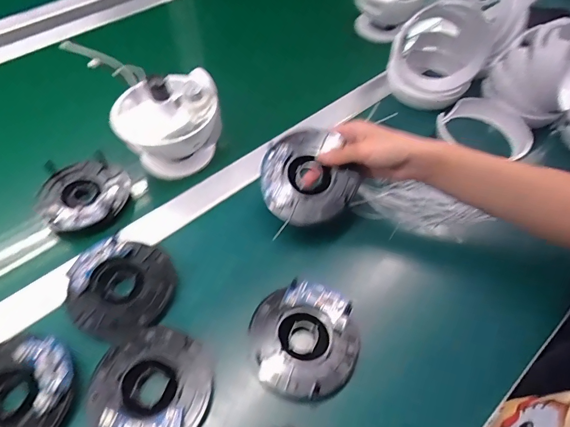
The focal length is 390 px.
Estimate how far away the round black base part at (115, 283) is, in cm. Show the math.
Edges: (67, 289), (176, 289)
Physical size: about 10.7 cm
Size in the image = 176 - 67 = 109 px
Depth = focal length * physical size / size in the image = 390 * 10.7 / 109 = 38.3 cm
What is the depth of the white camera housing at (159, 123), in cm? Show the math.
Edges: (109, 123), (222, 124)
Physical size: about 13.8 cm
Size in the image = sqrt((222 - 109)^2 + (124 - 123)^2) = 113 px
Depth = focal length * physical size / size in the image = 390 * 13.8 / 113 = 47.6 cm
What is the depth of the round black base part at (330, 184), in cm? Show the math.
Edges: (259, 177), (361, 177)
Physical size: about 10.8 cm
Size in the image = 361 - 259 = 102 px
Depth = focal length * physical size / size in the image = 390 * 10.8 / 102 = 41.3 cm
